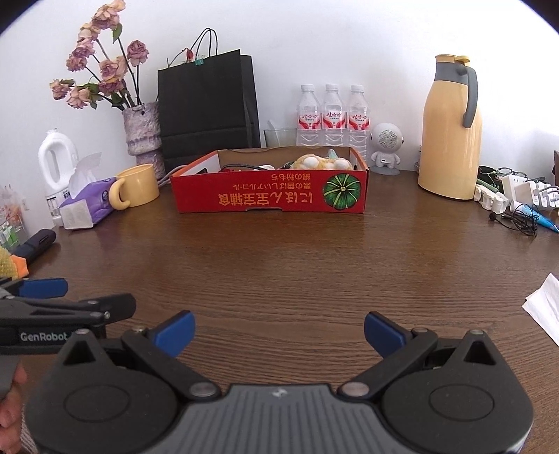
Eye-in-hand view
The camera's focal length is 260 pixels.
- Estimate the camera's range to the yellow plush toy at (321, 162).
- 40.1 centimetres
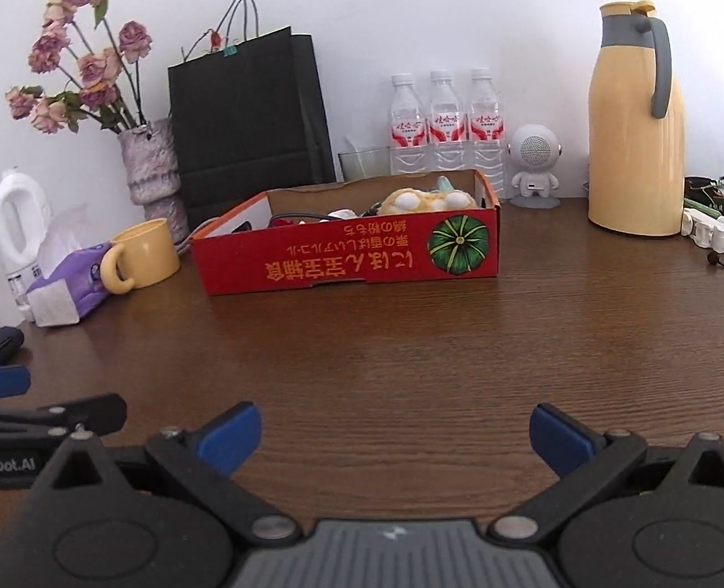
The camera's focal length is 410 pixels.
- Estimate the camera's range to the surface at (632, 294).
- 31.8 centimetres
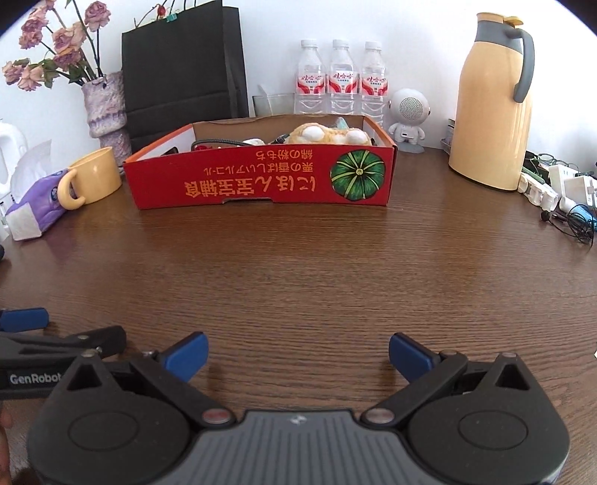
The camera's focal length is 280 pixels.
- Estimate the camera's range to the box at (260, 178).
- 28.7 centimetres
